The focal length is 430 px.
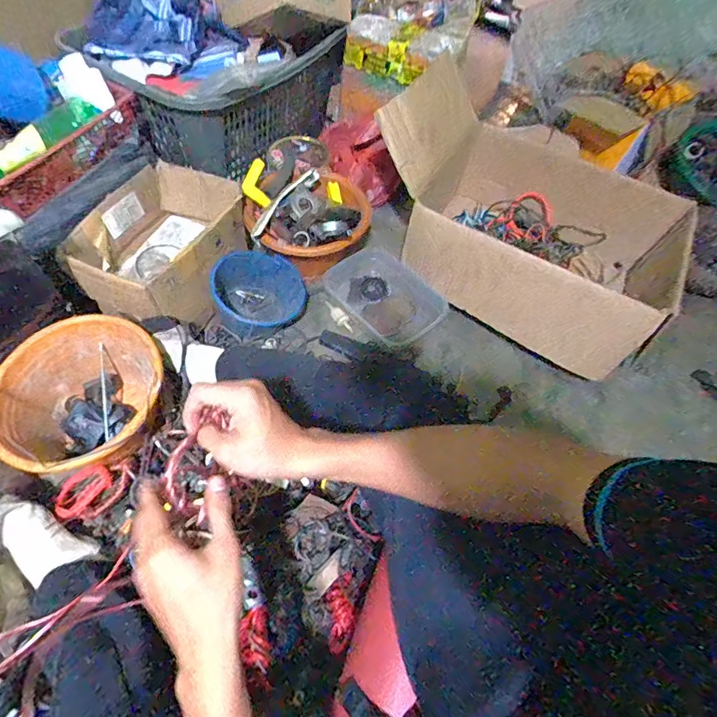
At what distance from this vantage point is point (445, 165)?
1.097 m

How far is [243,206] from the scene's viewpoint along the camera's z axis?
84.3 centimetres

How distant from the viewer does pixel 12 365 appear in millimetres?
657

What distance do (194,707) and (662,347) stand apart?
0.944m

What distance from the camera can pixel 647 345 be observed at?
879 mm

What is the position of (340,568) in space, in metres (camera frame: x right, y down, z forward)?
(-0.030, 0.305, 0.657)

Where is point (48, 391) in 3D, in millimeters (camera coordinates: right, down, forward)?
(-541, 55, 719)

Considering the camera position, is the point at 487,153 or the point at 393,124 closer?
the point at 393,124

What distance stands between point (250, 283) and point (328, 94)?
1.821ft

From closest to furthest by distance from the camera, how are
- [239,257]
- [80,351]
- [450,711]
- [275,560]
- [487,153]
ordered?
[450,711], [275,560], [80,351], [239,257], [487,153]

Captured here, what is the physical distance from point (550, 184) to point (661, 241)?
10.27 inches

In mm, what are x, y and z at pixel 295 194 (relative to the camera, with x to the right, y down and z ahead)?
(-133, -346, 869)

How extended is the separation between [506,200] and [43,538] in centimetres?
114.0

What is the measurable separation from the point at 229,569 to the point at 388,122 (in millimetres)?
761

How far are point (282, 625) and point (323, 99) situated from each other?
109.7 centimetres

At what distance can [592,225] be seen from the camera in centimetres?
112.8

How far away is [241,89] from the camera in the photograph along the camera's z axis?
0.758 m

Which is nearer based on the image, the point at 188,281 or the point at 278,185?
the point at 188,281

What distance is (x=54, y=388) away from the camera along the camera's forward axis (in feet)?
2.383

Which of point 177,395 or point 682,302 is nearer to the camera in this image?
point 177,395

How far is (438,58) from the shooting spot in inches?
36.54

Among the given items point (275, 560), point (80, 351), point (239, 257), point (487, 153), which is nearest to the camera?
point (275, 560)

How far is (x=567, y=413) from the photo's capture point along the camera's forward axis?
978 millimetres
